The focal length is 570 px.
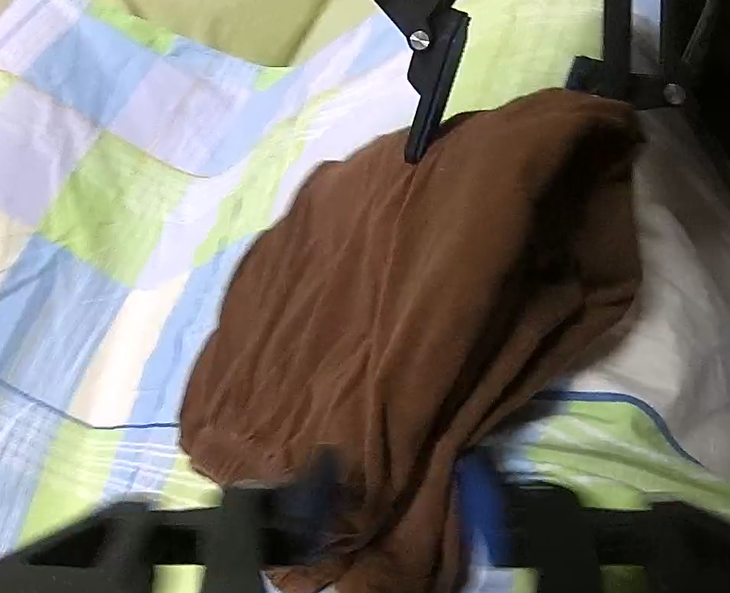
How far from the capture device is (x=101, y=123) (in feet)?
2.184

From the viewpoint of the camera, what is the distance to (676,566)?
0.205 ft

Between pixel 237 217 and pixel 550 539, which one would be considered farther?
pixel 237 217

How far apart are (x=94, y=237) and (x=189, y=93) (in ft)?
0.815

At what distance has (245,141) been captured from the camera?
65.3 centimetres

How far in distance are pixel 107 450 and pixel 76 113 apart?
0.435 meters

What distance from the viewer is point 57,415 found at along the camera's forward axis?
1.821ft

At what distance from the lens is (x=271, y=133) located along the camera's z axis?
1.930 feet

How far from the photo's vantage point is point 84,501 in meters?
0.481

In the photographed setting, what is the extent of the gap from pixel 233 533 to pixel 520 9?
1.245 ft

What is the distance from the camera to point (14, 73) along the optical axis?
609 millimetres

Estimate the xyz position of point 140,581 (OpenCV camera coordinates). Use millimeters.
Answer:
(-32, 39, 67)

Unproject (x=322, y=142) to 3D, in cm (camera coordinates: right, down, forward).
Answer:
(-3.7, -12.9, 46.6)

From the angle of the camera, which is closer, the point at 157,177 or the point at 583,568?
the point at 583,568

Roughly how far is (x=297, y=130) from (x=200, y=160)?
0.827 feet

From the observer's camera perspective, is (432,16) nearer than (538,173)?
No

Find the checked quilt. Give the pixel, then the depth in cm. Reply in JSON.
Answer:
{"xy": [23, 197], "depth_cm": 58.8}

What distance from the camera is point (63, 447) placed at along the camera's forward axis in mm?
544
